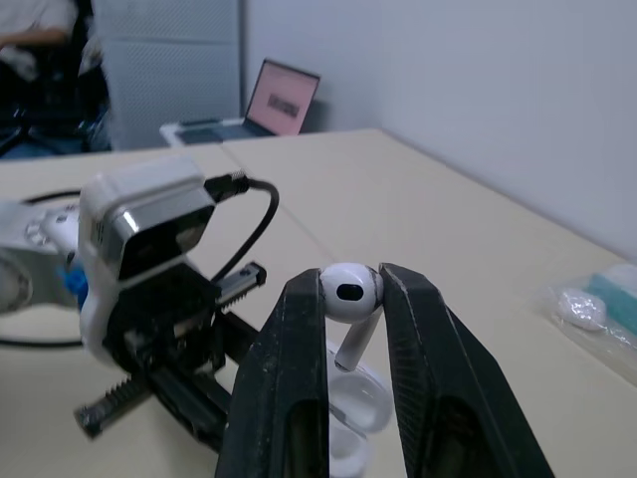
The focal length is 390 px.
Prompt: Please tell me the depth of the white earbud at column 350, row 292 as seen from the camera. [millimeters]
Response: 94 mm

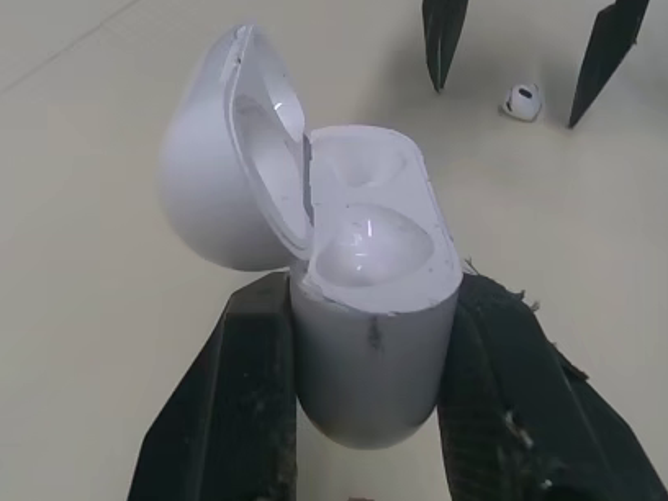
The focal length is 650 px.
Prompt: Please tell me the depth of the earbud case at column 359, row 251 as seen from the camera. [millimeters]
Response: 78 mm

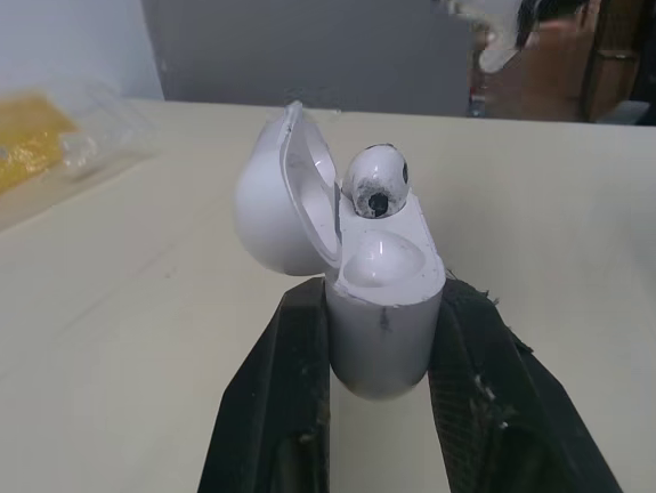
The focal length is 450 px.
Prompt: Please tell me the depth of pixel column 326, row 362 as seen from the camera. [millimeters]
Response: 67 mm

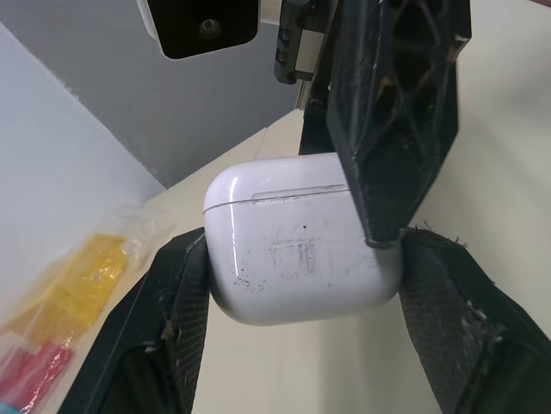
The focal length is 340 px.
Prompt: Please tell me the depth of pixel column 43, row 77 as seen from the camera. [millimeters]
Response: 763 mm

